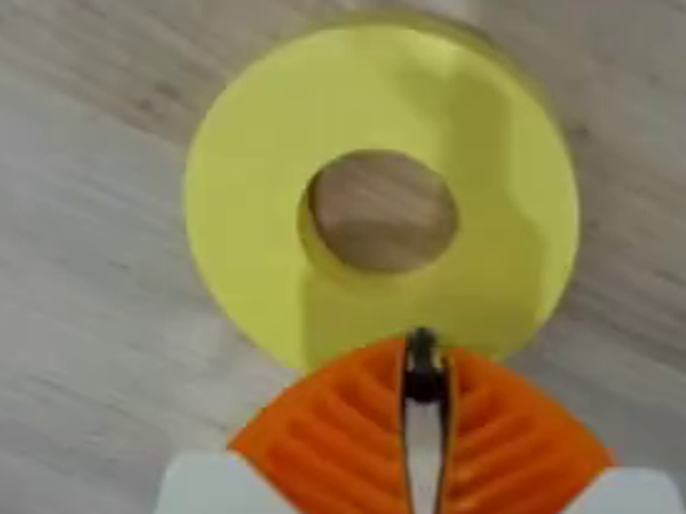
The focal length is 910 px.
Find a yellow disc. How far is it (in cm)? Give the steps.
Pixel: (381, 85)
Edges: (184, 204), (573, 175)
Apparent span = √((573 - 184)² + (204 - 175)²) = 390 px
Actual span ≈ 8.8 cm
Depth = focal length × actual span / apparent span = 910 × 8.8 / 390 = 20.5 cm
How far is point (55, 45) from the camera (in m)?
0.207
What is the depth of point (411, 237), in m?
0.222
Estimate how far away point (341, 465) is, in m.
0.167
